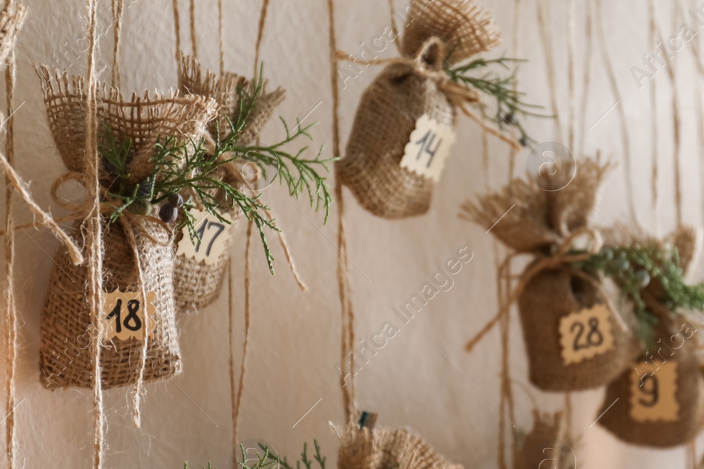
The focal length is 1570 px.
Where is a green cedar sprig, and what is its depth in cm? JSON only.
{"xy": [207, 174], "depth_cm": 79.9}
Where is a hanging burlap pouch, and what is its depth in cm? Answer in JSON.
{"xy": [122, 246], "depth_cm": 78.3}
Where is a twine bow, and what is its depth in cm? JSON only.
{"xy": [7, 174], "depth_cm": 76.6}
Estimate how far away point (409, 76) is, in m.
0.899
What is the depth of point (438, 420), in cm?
103.9
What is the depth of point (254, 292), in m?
0.946
